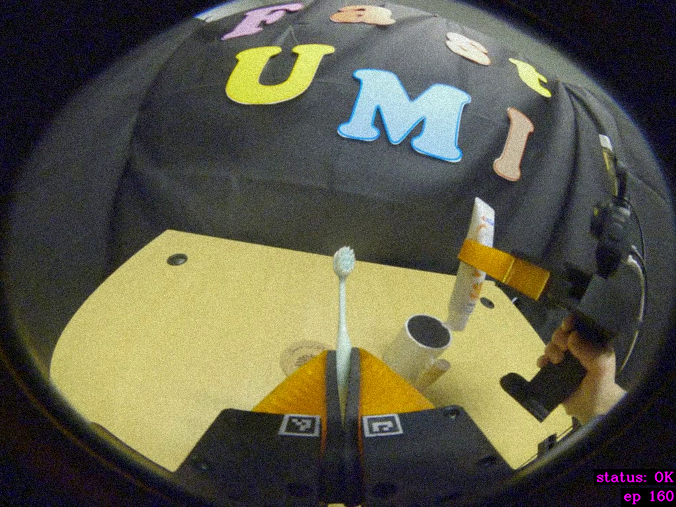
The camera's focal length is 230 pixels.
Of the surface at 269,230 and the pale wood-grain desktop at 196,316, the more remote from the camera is the surface at 269,230.
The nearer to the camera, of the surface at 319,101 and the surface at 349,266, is the surface at 349,266.
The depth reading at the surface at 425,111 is 572 mm.
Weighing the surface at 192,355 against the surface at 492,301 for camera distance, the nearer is the surface at 192,355.
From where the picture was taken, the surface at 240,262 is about 612 mm away.
